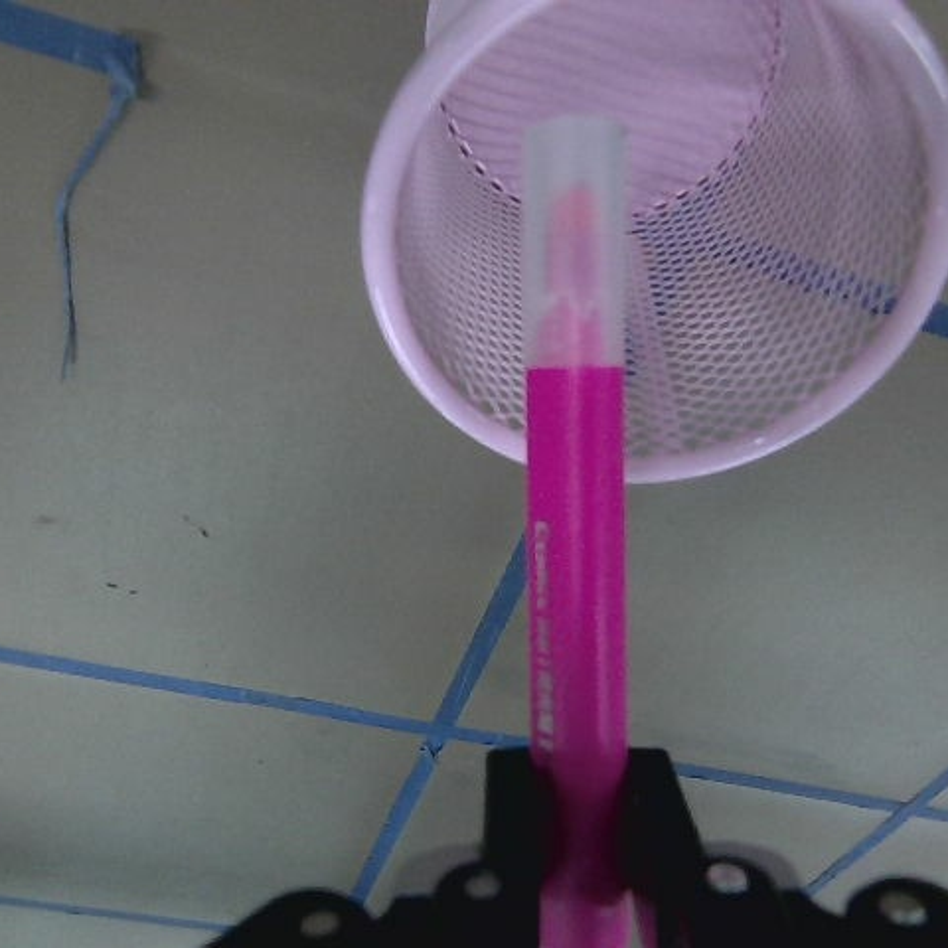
Vertical direction from the tool axis to the pink pen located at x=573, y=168 in wrist view ... Up.
hand lateral shift for the pink pen ... Left 0.2 cm.
